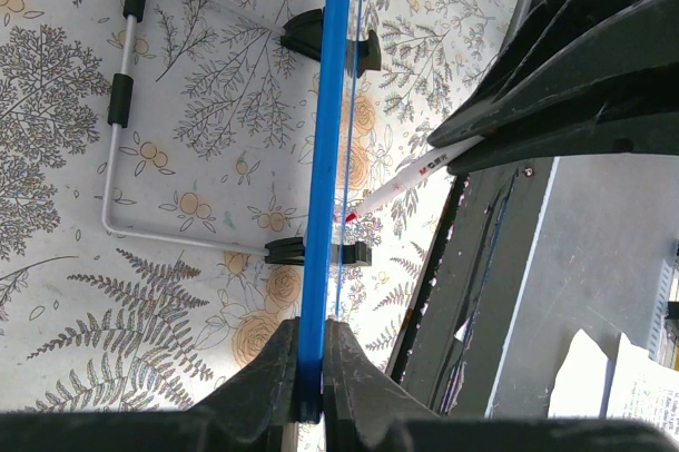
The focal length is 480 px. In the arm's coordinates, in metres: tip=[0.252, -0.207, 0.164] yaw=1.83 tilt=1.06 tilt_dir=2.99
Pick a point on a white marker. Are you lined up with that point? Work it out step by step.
White marker: pixel (434, 160)
Where the gripper would land if lowered vertically: (163, 316)
Error right in the picture: about 0.091 m
Error up in the picture: about 0.077 m
Picture right, in the arm's axes = (cos(yaw), sin(yaw)) = (cos(1.83), sin(1.83)) = (-0.256, 0.967)
Picture up, in the arm's axes = (-sin(yaw), cos(yaw)) = (-0.967, -0.256)
Move = error right * picture right + error up * picture up = 0.091 * (-0.256, 0.967) + 0.077 * (-0.967, -0.256) = (-0.098, 0.068) m
Goal = tip + move = (0.252, -0.207) + (-0.098, 0.068) = (0.154, -0.139) m
Length of the move = sqrt((-0.098)^2 + 0.068^2) = 0.119 m
Lined up (within 0.02 m)? 0.119 >= 0.02, so no
